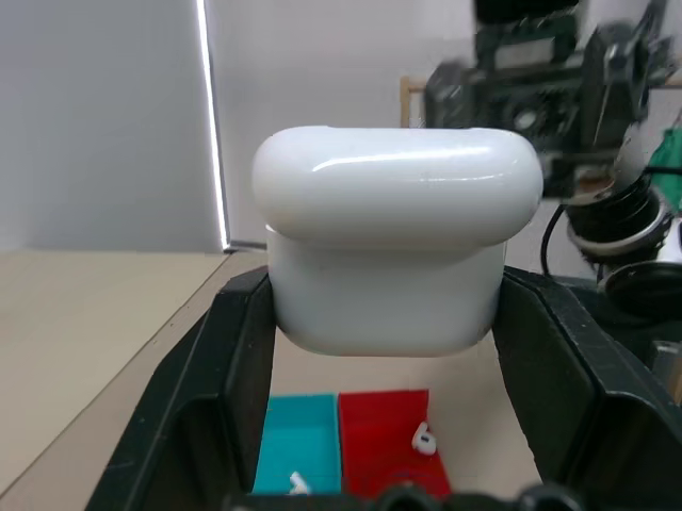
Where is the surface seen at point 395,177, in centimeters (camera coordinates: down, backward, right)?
(-1.3, -7.1, 0.9)

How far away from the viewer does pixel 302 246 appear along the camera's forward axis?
0.271 feet

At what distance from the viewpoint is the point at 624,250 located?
0.950 ft

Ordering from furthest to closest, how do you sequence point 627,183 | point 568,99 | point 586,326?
point 627,183, point 568,99, point 586,326

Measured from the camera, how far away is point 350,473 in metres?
0.29

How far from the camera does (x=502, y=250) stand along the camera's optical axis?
3.34 inches

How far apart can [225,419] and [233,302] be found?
2.5 cm

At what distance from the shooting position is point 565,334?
6.7 cm

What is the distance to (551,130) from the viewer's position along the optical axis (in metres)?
0.15

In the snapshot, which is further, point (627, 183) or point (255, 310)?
point (627, 183)

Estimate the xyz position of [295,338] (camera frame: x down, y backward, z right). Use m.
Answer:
(0.019, -0.095, -0.010)

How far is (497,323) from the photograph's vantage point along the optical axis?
0.10 m

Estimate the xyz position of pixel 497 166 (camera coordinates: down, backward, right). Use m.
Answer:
(-0.015, -0.071, 0.027)

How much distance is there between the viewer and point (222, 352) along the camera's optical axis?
0.07 metres

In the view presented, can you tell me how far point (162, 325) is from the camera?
523 millimetres

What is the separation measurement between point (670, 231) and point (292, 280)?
0.31 meters

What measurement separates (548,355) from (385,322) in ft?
0.11

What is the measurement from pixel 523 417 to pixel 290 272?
53 millimetres

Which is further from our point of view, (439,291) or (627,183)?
(627,183)

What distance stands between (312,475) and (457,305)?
24.6cm

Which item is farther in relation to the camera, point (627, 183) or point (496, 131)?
point (627, 183)

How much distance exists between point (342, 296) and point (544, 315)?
0.04m

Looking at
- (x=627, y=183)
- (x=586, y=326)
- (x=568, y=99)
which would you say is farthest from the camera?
(x=627, y=183)
